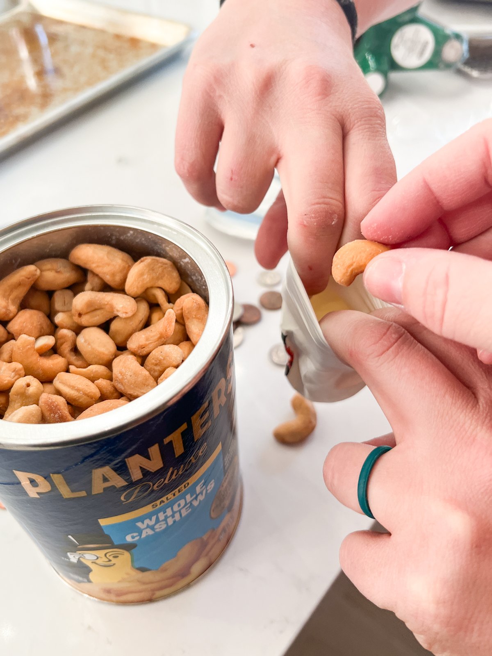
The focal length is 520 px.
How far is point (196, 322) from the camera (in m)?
0.345
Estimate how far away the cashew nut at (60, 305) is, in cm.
39.0
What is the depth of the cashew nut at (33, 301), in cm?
38.8
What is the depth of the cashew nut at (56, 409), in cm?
30.2
